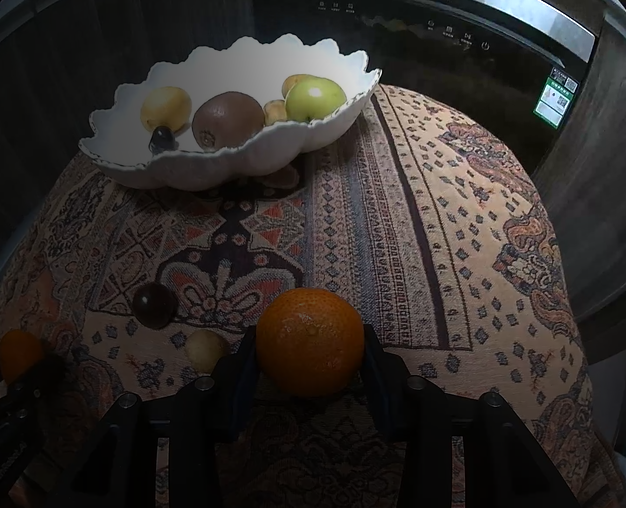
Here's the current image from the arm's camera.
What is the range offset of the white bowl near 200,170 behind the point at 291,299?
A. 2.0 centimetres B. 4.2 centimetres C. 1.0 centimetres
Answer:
B.
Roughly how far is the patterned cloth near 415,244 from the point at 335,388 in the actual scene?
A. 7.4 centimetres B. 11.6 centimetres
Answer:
B.
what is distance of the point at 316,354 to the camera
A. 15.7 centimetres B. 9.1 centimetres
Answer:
B.
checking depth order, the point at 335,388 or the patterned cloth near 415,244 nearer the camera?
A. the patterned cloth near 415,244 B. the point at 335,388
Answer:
B.
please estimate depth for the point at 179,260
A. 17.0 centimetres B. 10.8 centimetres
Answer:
A.
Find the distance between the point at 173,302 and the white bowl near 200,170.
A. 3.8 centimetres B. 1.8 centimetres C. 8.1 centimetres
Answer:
C.
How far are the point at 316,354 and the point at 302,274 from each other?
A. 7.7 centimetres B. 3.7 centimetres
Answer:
A.
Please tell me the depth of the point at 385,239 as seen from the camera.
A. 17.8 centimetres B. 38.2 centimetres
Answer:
A.
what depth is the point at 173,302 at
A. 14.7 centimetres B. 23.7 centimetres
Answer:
A.
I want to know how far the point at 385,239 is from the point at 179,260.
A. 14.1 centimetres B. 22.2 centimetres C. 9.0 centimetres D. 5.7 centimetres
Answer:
A.
